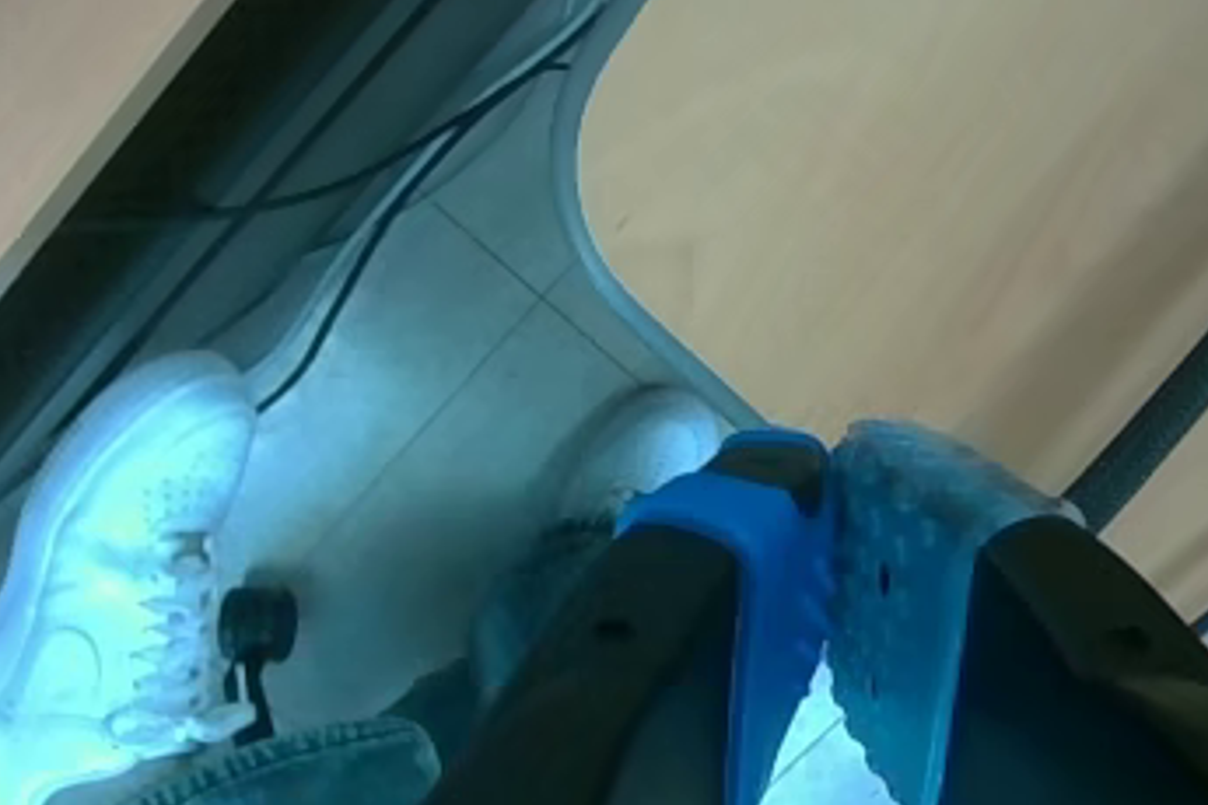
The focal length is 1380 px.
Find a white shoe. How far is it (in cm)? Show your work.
Pixel: (89, 670)
Opposite edges: (11, 556), (222, 668)
Apparent size = √((222 - 11)² + (668 - 556)²) = 239 px
Physical size ≈ 11.2 cm
Distance = focal length · physical size / apparent size = 1380 · 11.2 / 239 = 64.7 cm
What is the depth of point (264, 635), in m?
1.194
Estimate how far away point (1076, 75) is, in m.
0.366
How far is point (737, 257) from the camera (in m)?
0.380
